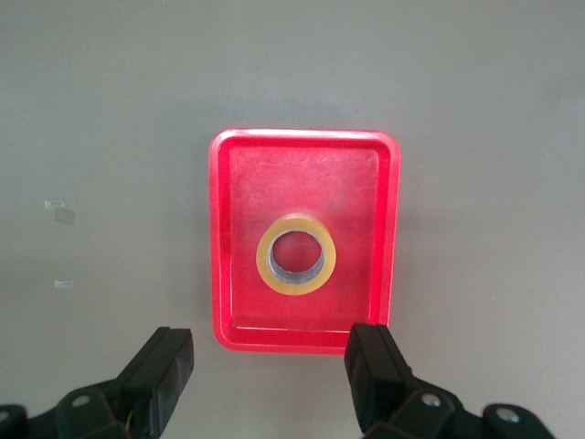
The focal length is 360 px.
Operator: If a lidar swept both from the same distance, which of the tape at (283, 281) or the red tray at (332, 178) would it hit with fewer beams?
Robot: the tape
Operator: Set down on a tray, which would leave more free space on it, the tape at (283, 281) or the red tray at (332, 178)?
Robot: the tape
